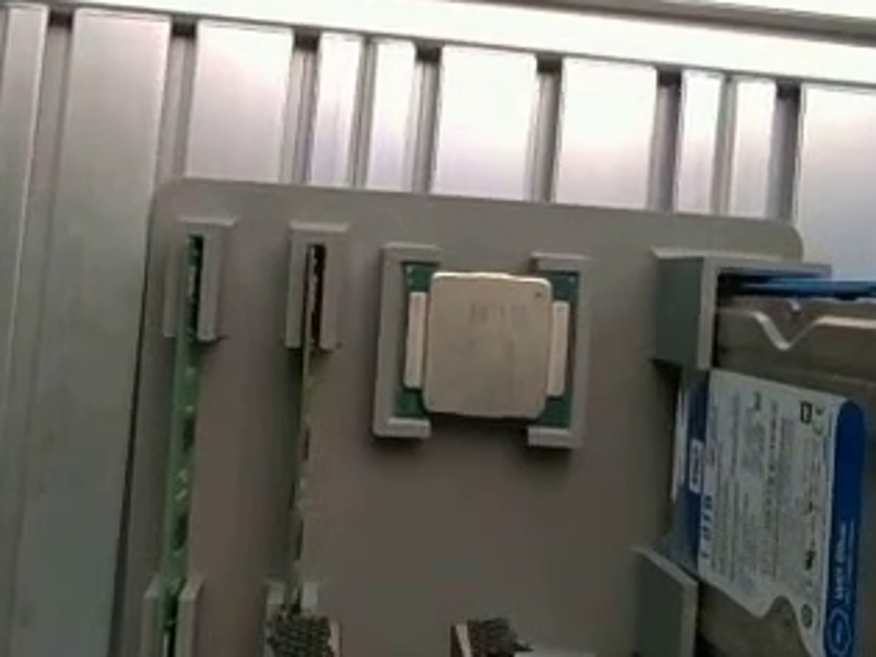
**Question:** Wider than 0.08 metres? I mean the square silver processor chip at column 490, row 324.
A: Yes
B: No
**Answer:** B

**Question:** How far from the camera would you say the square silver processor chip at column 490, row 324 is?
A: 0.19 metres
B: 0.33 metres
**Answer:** B

